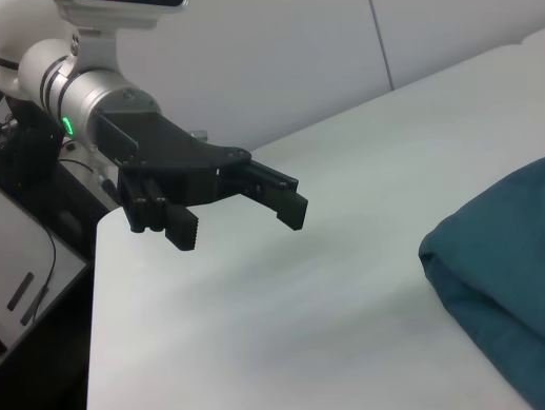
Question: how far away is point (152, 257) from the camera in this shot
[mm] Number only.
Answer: 682

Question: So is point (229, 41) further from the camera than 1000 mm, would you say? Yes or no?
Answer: No.

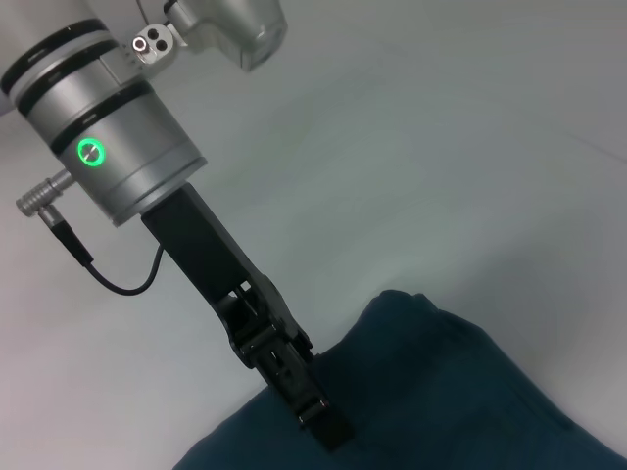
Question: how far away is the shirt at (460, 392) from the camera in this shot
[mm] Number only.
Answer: 356

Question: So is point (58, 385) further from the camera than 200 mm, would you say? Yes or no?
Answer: Yes.

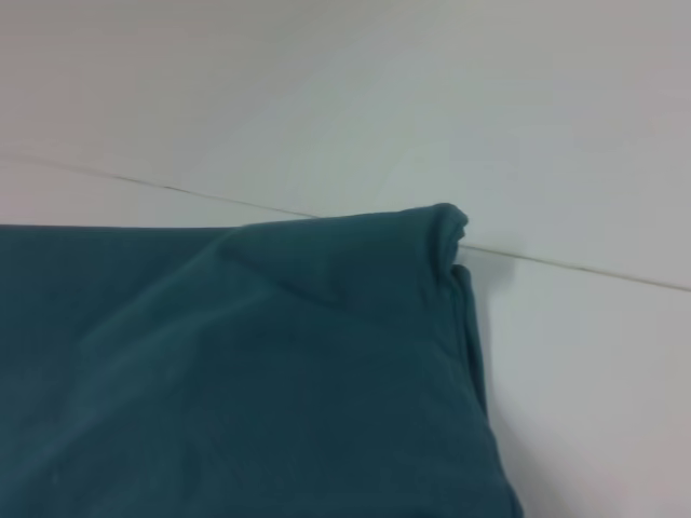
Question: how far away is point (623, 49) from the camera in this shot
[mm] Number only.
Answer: 472

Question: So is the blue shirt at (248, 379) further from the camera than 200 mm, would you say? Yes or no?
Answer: Yes.

